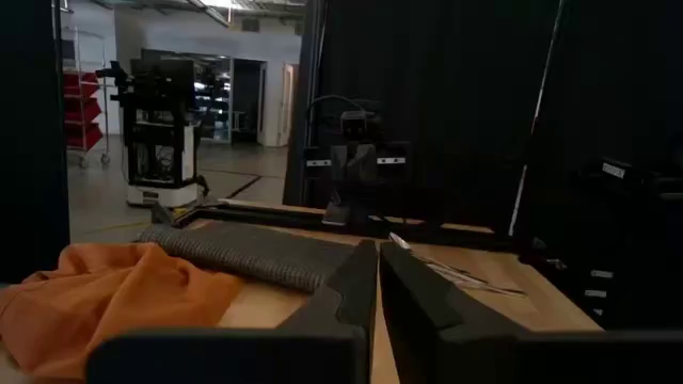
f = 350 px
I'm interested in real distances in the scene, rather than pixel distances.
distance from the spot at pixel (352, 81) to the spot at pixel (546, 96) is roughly four hundred eighty-eight millimetres
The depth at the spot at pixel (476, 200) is nine hundred thirteen millimetres.
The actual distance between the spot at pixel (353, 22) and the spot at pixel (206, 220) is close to five hundred ninety-seven millimetres.
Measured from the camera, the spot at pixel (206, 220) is seven hundred thirty-four millimetres away.
